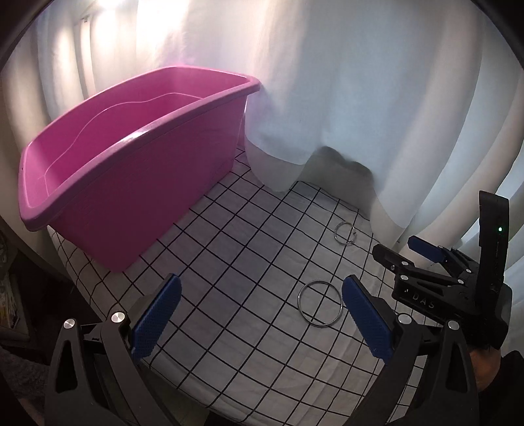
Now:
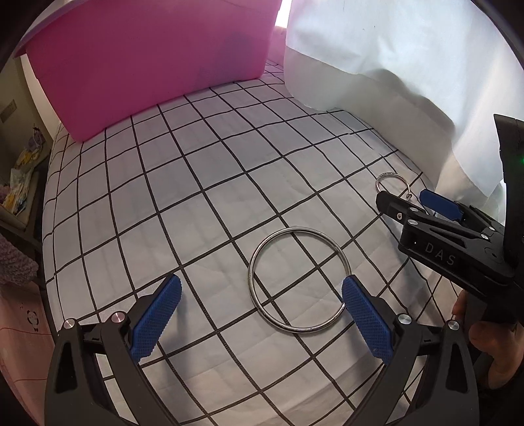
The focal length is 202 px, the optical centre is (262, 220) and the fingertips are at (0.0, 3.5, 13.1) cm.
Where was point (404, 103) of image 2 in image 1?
[341, 168]
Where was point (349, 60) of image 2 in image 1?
[303, 156]
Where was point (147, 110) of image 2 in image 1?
[168, 231]
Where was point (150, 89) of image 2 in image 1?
[162, 208]
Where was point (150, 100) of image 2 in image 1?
[167, 220]
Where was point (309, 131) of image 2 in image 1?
[287, 215]
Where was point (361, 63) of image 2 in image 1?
[311, 155]
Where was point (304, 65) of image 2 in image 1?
[271, 163]
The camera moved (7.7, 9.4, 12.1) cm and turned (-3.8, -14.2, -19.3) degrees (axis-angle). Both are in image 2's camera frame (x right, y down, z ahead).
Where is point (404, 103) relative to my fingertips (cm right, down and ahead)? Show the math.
Same point in image 1: (341, 168)
Lens distortion: too large to triangulate
Estimated depth: about 17.1 cm
Right of the camera: about 17.7 cm
Down from the camera: about -14.5 cm
From the fingertips = (right, down, depth) - fingertips = (17.7, -14.5, 17.1) - (0.0, 3.5, 13.1) = (17.7, -18.0, 4.0) cm
If I closed now, would that point be between the fingertips? no
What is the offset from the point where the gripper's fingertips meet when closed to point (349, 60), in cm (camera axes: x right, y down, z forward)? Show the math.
Same point in image 1: (303, 156)
Lens distortion: too large to triangulate
Estimated depth: about 15.1 cm
Right of the camera: about 9.5 cm
Down from the camera: about -17.2 cm
From the fingertips = (right, down, depth) - fingertips = (9.5, -17.2, 15.1) - (0.0, 3.5, 13.1) = (9.5, -20.7, 2.0) cm
If I closed now, would that point be between the fingertips? no
